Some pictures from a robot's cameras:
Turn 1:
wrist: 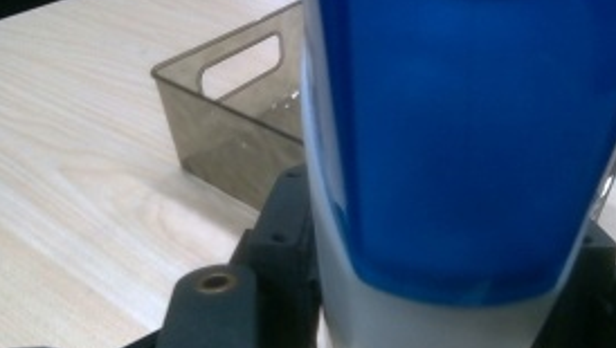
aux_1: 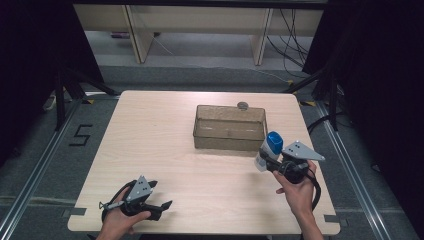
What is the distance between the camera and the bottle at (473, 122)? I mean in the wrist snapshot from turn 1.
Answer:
Approximately 5 cm.
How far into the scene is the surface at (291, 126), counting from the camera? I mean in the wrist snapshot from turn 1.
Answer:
Approximately 39 cm.
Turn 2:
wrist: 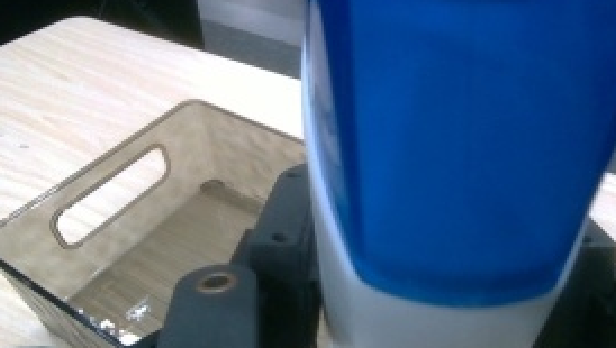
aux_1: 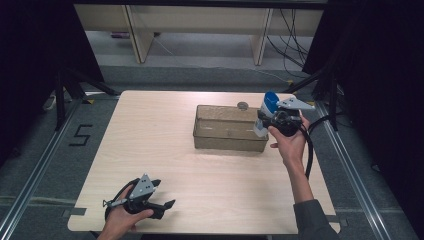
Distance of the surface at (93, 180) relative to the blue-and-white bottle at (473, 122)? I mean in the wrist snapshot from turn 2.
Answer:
Approximately 30 cm.
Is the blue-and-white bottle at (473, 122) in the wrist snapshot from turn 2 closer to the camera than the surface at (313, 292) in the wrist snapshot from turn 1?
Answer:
Yes.
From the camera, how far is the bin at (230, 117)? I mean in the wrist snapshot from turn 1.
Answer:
Approximately 27 cm.
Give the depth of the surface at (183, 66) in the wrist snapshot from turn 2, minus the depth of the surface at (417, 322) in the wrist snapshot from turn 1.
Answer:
48 cm.
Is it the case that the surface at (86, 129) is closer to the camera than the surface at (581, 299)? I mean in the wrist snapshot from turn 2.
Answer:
No.
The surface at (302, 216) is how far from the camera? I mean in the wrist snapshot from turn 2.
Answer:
Approximately 8 cm.
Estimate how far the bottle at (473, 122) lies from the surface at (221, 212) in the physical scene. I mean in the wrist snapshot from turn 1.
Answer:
Approximately 29 cm.
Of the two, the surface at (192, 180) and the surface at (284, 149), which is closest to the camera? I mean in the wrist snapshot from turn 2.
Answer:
The surface at (284, 149).
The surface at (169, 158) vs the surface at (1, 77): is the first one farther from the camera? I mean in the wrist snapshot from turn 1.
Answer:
No.
